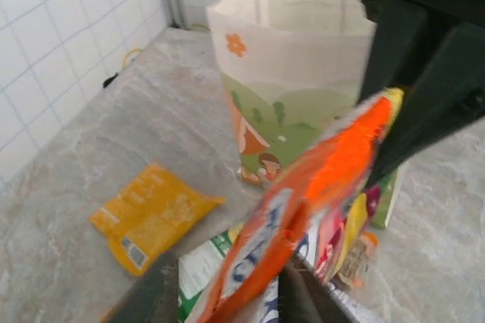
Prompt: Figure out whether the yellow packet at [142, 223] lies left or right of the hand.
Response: Left, judging by the image.

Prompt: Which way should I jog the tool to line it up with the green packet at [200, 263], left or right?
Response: Left, no doubt.

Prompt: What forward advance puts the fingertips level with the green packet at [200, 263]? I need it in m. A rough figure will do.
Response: Around 0.27 m forward.

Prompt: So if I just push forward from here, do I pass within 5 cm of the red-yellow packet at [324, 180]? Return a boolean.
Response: True

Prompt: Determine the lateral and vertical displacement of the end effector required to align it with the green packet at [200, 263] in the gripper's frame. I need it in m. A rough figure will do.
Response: It's 0.03 m left and 0.27 m down.

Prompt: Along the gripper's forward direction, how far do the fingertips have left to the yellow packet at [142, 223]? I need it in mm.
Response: That'd be 325 mm.

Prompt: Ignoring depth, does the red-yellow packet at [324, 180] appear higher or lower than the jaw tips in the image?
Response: The red-yellow packet at [324, 180] is higher in the image.

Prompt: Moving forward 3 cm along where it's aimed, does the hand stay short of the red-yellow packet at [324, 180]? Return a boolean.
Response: False

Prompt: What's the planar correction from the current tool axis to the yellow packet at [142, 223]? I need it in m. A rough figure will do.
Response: It's 0.11 m left and 0.26 m down.

